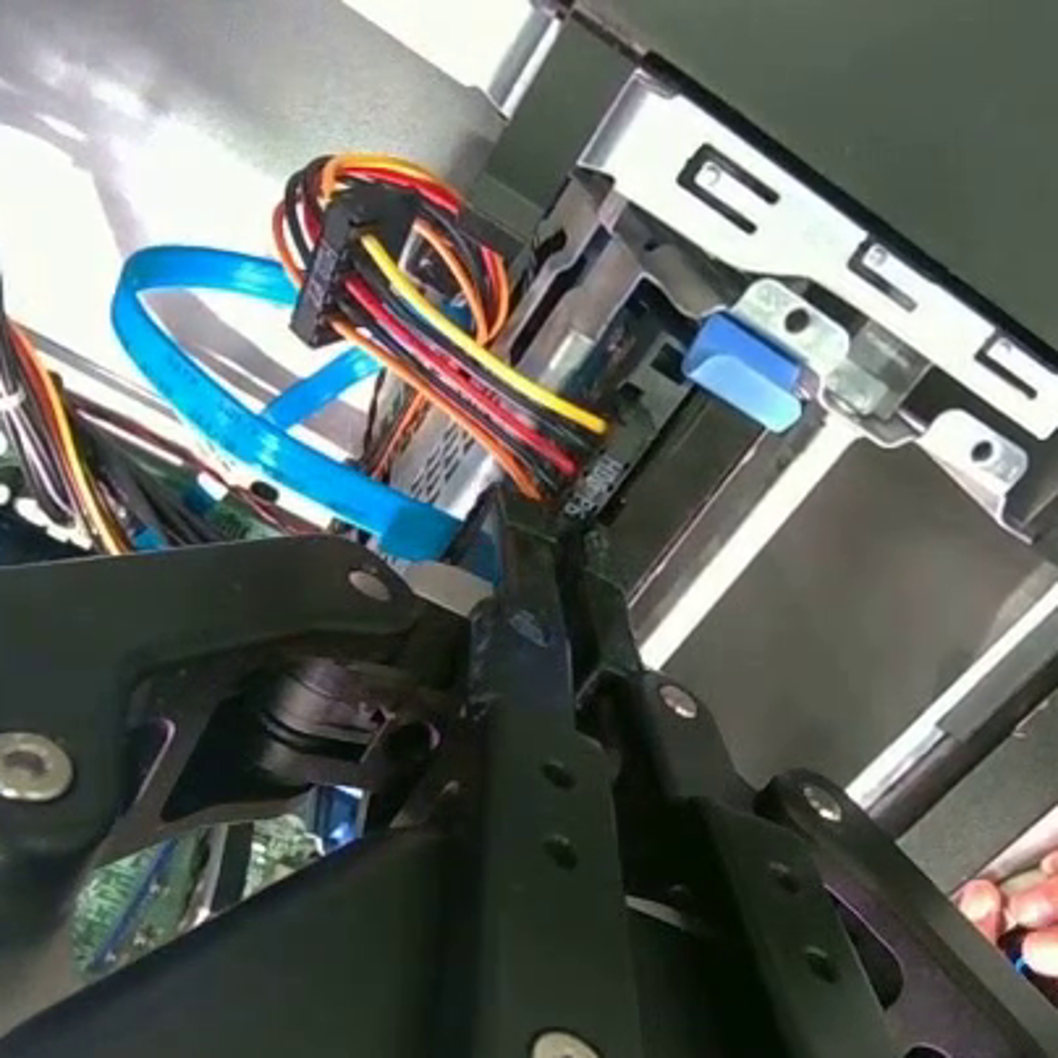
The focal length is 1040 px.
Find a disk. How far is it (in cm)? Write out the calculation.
Position in the image: (747, 367)
Endpoints: (695, 335), (802, 401)
Size in the image = √((802 - 695)² + (401 - 335)²) = 126 px
Actual size ≈ 1.7 cm
Distance = focal length · actual size / size in the image = 1040 · 1.7 / 126 = 14.0 cm
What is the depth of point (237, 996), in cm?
6.8
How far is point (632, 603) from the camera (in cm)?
17.0
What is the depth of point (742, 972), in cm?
8.6
